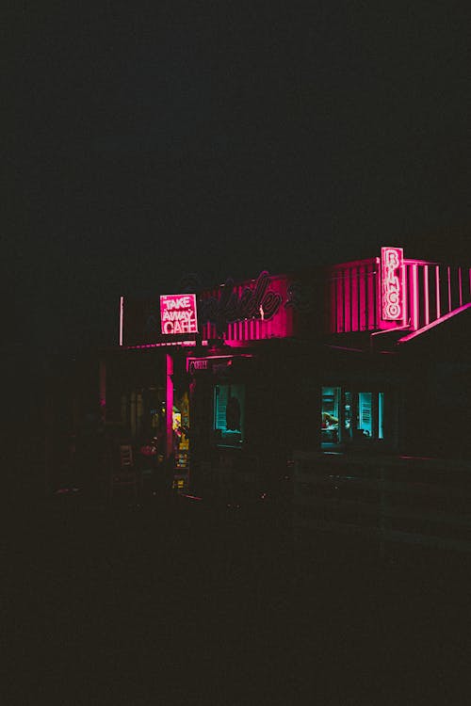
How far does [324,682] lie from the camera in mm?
5656

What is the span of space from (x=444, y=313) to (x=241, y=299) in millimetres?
4531

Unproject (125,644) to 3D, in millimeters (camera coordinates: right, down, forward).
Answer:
(-885, 2350, 6629)

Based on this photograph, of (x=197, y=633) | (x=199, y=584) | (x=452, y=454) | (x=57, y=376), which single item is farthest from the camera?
(x=57, y=376)

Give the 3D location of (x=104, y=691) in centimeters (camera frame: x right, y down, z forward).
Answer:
(-88, 226, 548)

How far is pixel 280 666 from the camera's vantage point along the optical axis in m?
6.02

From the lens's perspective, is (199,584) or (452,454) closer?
(199,584)

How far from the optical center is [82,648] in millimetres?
6551

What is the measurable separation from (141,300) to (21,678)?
53.3ft

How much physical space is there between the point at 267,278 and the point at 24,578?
343 inches

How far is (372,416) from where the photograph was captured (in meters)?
15.3

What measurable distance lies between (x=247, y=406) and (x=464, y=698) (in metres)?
12.4

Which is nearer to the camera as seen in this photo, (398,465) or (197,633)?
(197,633)

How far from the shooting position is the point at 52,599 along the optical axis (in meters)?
8.32

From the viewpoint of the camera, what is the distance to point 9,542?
12.0 meters

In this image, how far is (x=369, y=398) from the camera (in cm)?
1541

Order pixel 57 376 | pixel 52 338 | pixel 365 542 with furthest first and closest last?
pixel 52 338, pixel 57 376, pixel 365 542

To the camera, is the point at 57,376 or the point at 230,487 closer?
the point at 230,487

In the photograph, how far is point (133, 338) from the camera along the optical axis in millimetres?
21609

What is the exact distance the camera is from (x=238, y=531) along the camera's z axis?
42.0 ft

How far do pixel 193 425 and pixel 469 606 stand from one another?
37.6 feet

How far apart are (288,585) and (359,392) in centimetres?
705

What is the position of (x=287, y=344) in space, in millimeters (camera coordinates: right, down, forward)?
(862, -132, 13562)
